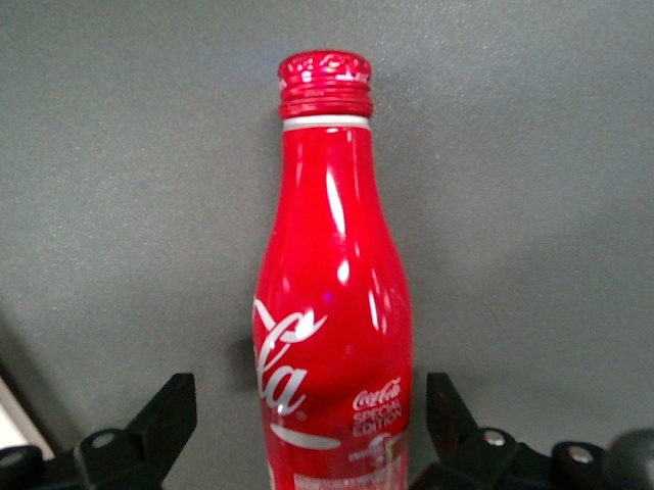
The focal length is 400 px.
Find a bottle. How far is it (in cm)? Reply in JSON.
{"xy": [332, 308], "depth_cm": 10.7}
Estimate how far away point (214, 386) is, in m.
0.16
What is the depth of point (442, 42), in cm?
14.0
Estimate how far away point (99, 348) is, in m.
0.16
